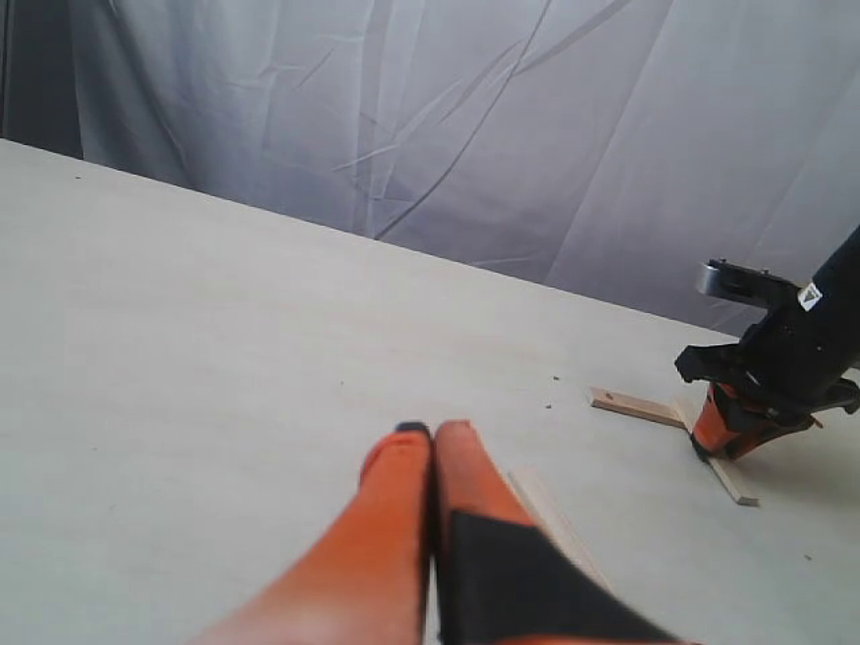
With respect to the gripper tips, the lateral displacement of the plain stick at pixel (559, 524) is 3 inches to the right.
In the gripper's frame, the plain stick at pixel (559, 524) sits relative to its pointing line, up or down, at 8 inches down.
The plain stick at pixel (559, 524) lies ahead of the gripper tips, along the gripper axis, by 9 inches.
